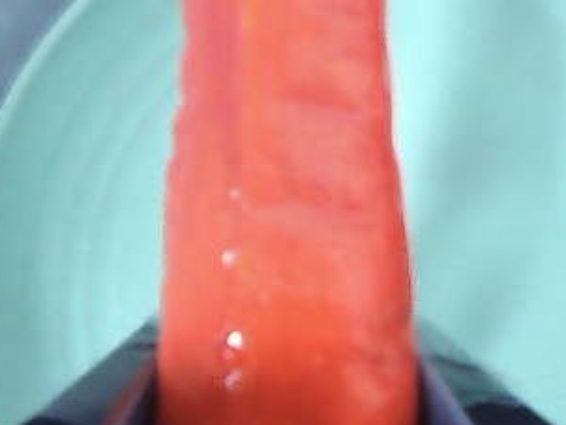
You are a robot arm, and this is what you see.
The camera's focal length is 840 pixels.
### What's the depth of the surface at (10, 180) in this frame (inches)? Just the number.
8.9

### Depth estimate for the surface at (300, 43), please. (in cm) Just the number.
11.3

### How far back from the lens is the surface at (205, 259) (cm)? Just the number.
10.6

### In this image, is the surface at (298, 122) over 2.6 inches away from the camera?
Yep.

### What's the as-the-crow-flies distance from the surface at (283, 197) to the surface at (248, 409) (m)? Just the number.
0.026

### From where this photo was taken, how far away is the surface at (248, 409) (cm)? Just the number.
9.9

